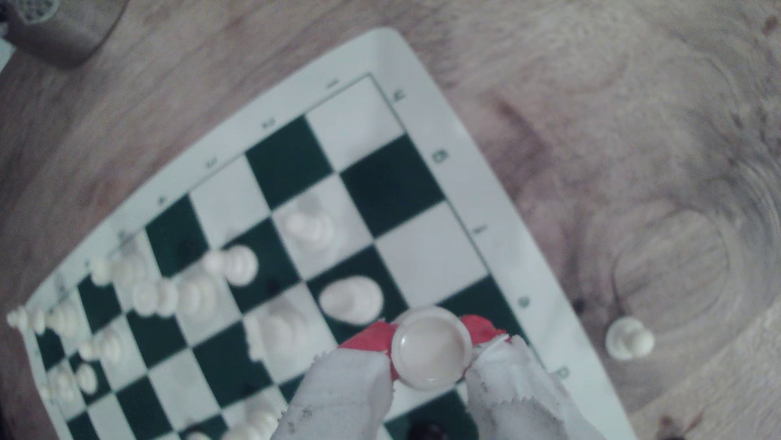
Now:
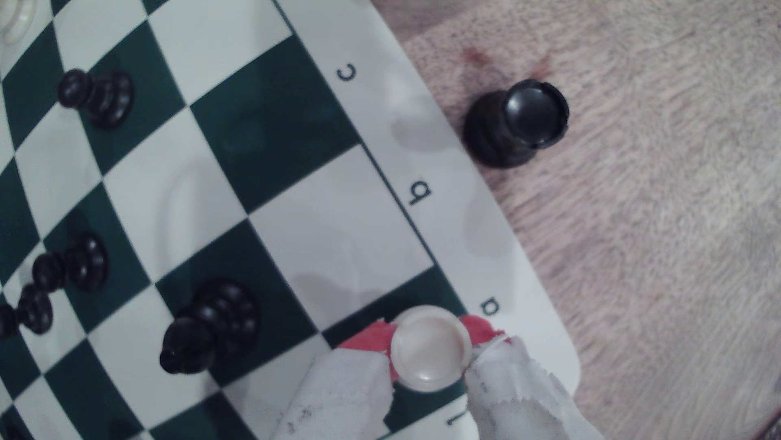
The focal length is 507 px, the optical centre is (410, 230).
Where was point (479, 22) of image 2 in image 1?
[660, 416]
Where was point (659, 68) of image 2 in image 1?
[742, 414]
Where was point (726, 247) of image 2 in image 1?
out of view
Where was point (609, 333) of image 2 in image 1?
out of view
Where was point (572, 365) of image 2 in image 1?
out of view
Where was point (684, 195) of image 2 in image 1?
out of view
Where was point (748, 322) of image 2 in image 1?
out of view
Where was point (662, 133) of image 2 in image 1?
out of view
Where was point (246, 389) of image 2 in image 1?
out of view
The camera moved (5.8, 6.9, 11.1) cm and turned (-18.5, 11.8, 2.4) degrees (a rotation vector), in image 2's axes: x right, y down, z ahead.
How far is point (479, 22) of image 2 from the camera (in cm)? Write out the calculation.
Match in image 1: (660, 416)
Lens distortion: too large to triangulate
Depth: about 12.0 cm
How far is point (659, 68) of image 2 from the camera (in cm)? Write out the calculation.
Match in image 1: (742, 414)
Lens distortion: too large to triangulate
Depth: about 12.3 cm
